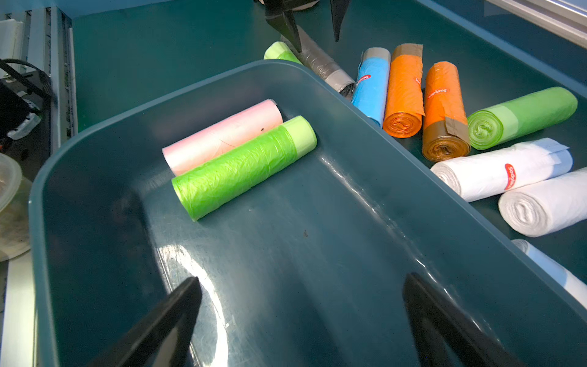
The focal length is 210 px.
Compared with the green roll at (508, 120), the jaws are further to the left in the image.
Relative to the green roll at (508, 120), the blue roll at (370, 97) is, in the camera's directions, 6.4 inches to the left, 1.3 inches up and 0.8 inches forward.
If the robot picked up the orange roll at (404, 107), it would carry it to the green roll at (508, 120) by moving it to the right in the frame.
The gripper lines up with the red oval sticker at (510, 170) by moving to the right.
Toward the red oval sticker, the orange roll at (404, 107) must move in the image in this vertical direction: down.
